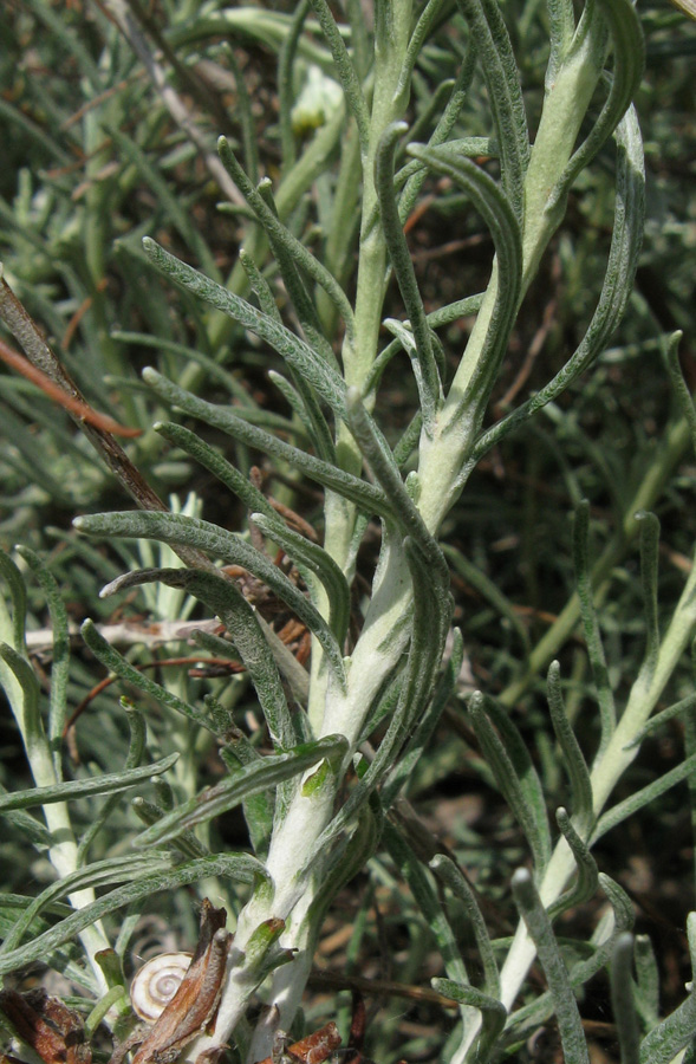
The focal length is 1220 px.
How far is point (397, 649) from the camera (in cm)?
11.8
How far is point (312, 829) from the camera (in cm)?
11.6
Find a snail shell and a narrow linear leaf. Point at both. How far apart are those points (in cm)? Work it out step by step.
Snail shell: pixel (157, 984), depth ~ 11.5 cm
Narrow linear leaf: pixel (610, 285), depth ~ 11.5 cm
Difference across the image ~ 7.9 cm
Depth difference = 11.5 - 11.5 = 0.0 cm
Straight-line distance = sqrt(difference across the image**2 + depth difference**2) = sqrt(7.9**2 + 0.0**2) = 7.9 cm
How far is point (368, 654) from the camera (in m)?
0.118
